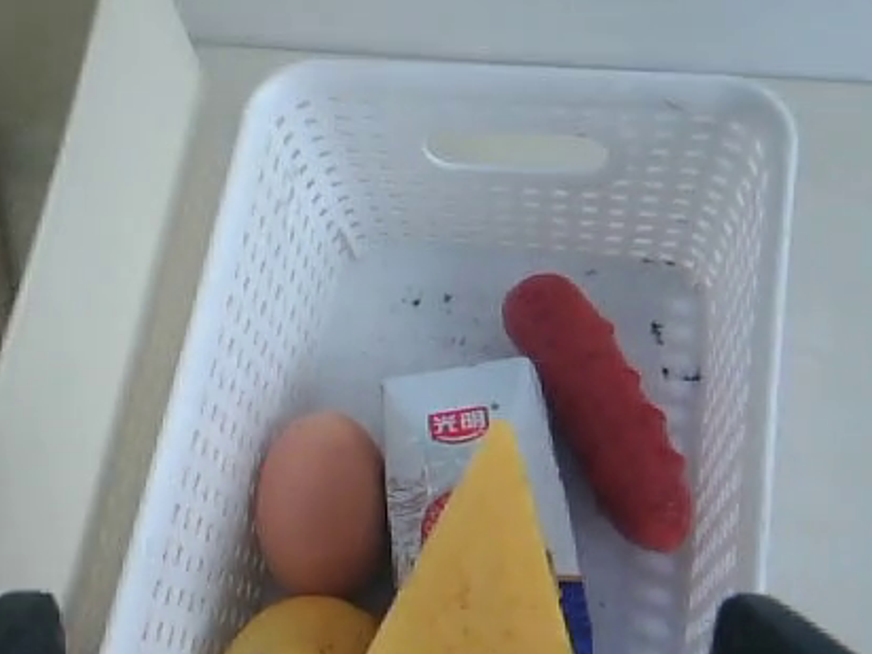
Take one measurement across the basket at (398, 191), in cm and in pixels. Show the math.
Physical span ≈ 14.7 cm
Edge pixels: (152, 476), (766, 516)
Span in the image = √((766 - 152)² + (516 - 476)²) = 615 px
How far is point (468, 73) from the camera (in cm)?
29.2
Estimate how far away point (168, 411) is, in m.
0.266
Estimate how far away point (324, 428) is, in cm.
31.3
